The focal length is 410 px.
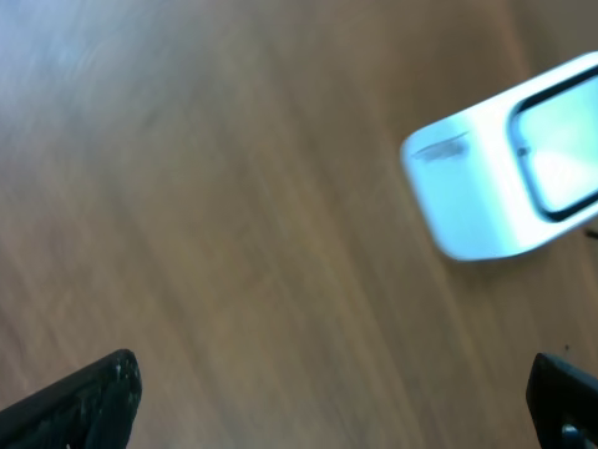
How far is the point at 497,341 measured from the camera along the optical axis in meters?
0.28

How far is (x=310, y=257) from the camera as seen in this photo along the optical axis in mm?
227

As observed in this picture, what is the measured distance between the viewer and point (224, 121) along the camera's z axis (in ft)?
0.70

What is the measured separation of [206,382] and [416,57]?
0.24 m

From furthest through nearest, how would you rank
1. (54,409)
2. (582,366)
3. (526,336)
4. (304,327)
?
1. (582,366)
2. (526,336)
3. (304,327)
4. (54,409)

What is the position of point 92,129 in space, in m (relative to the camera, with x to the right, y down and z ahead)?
(-0.091, -0.042, 0.187)

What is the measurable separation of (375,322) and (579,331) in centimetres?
21.7

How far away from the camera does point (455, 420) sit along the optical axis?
263 millimetres

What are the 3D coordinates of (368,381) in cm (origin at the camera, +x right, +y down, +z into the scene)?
(4.1, 9.3, 23.6)

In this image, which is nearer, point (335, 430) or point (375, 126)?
point (335, 430)

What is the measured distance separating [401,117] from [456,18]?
0.336 feet

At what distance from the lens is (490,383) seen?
279 millimetres

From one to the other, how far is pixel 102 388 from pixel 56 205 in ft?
0.40

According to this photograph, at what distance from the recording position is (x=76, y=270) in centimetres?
18.1

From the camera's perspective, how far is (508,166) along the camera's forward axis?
0.21 meters

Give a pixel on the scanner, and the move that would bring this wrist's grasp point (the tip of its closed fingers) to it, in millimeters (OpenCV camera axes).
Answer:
(525, 157), offset (117, -72, 119)

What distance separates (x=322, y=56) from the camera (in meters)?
0.24

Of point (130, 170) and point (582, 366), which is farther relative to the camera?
point (582, 366)
